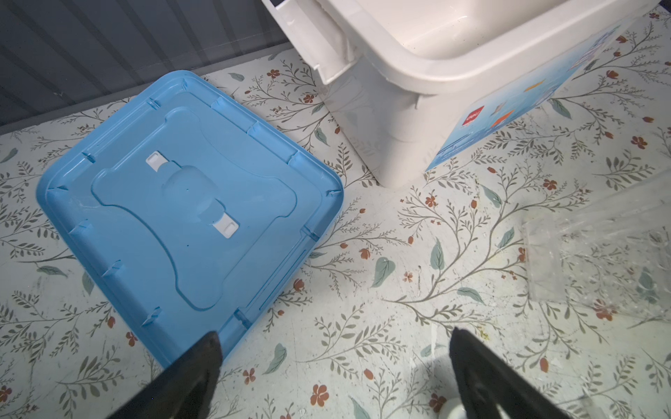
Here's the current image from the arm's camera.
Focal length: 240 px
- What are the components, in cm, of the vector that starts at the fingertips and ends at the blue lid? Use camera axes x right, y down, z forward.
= (-17.4, -5.5, 18.9)
